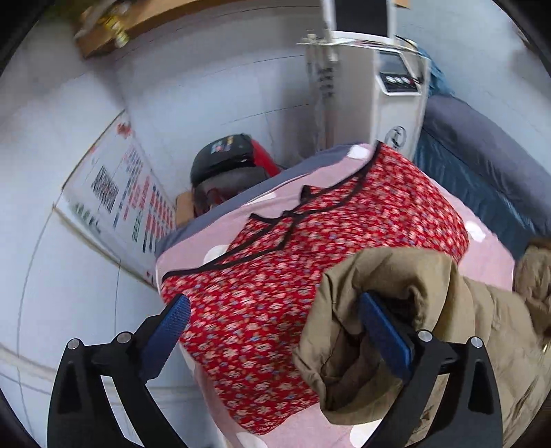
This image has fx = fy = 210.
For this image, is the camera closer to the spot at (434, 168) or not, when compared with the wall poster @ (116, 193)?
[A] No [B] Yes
A
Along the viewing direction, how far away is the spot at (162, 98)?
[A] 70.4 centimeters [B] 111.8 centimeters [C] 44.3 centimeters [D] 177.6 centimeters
A
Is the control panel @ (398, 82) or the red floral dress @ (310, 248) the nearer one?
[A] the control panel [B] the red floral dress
B
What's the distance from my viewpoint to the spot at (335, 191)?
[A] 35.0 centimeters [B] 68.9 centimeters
A
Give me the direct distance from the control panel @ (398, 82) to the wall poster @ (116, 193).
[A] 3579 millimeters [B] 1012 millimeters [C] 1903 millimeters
B
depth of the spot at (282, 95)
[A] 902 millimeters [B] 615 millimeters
A
